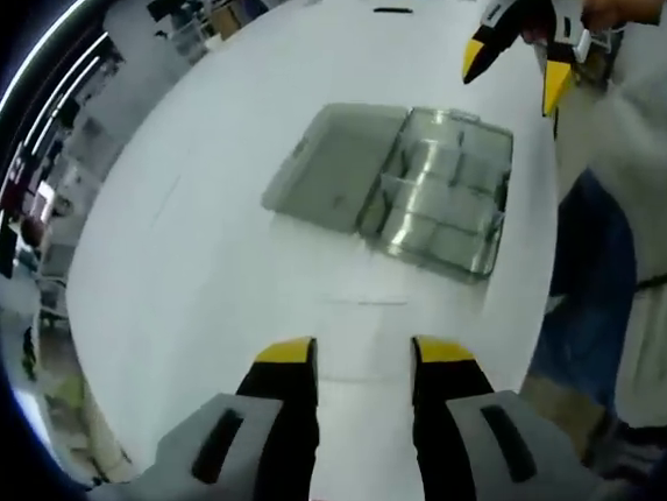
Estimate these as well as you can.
The surface at [224, 152] lies at roughly 14.4 inches from the camera.
The direct distance between the surface at [199, 173] and the surface at [224, 152] works out to 2.2 inches.
The camera depth at the surface at [518, 334] is 6.8 inches.
The depth of the surface at [199, 173] minus the depth of the surface at [513, 258] comes out to 6.8 inches.
The nearer to the camera, of the surface at [252, 135] and the surface at [232, 317], is the surface at [232, 317].
The camera is separated from the surface at [505, 367] by 6.6 inches.
